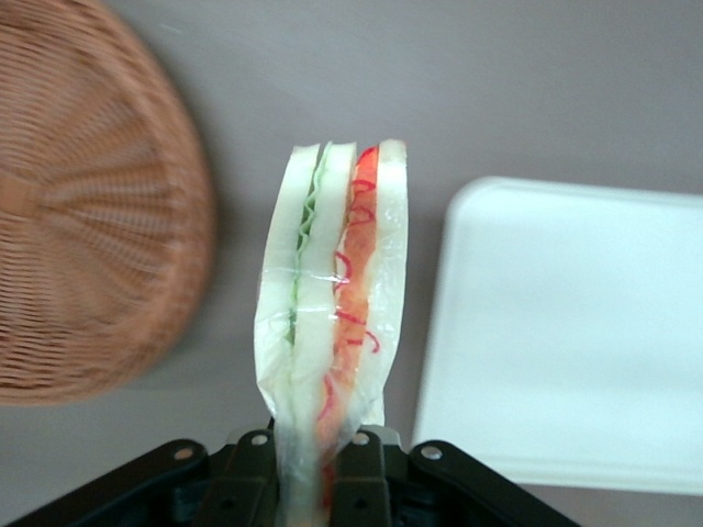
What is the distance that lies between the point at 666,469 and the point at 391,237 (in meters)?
0.415

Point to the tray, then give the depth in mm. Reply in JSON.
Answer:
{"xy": [571, 328], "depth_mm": 349}

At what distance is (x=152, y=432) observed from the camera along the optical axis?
376 millimetres

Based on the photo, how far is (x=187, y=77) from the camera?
0.962 feet

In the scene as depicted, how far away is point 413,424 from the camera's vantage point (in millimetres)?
376

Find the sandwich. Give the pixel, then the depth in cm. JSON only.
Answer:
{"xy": [333, 318], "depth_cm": 12.7}

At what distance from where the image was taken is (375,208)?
151 mm

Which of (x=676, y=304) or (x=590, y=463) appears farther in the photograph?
(x=590, y=463)

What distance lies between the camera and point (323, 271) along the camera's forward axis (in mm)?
135

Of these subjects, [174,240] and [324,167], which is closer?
[324,167]

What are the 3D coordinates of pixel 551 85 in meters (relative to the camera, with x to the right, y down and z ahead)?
(0.139, -0.129, 0.297)

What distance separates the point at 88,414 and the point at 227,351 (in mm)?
141

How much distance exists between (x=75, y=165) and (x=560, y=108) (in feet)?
1.134

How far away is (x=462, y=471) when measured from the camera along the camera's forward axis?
0.330 feet

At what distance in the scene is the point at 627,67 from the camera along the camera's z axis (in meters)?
0.294

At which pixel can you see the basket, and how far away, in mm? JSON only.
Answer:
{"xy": [88, 231], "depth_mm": 312}

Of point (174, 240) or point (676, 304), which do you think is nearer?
point (174, 240)

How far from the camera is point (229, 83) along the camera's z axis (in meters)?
0.295

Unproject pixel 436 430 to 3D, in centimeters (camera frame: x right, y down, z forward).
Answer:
(7.3, 14.3, 37.6)

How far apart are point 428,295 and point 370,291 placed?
0.215m
